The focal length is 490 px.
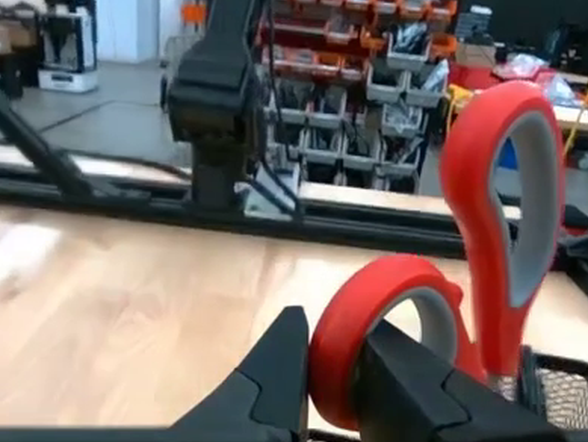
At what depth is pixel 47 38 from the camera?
4.974 metres

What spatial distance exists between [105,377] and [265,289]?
5.90 inches

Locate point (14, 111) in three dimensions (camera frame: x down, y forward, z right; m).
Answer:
(-0.105, 0.464, -0.270)

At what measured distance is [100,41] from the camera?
5.317 metres

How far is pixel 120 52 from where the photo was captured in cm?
535.5

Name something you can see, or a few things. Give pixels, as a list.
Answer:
- organizer (566, 395)

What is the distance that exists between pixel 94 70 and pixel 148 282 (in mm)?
5456

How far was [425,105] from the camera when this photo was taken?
1.957 meters

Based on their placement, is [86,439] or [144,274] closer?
[86,439]

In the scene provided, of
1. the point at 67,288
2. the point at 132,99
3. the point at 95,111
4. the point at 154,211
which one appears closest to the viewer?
the point at 67,288

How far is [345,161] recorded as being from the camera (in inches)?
82.06

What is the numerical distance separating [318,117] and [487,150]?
6.461 ft

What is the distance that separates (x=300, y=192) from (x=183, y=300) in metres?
0.283

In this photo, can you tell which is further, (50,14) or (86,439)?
(50,14)

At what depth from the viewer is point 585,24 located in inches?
165.22

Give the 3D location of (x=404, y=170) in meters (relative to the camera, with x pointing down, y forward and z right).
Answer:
(-0.211, 2.090, 0.463)

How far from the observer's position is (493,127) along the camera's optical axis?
97 millimetres

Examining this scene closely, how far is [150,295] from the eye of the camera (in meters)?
0.374
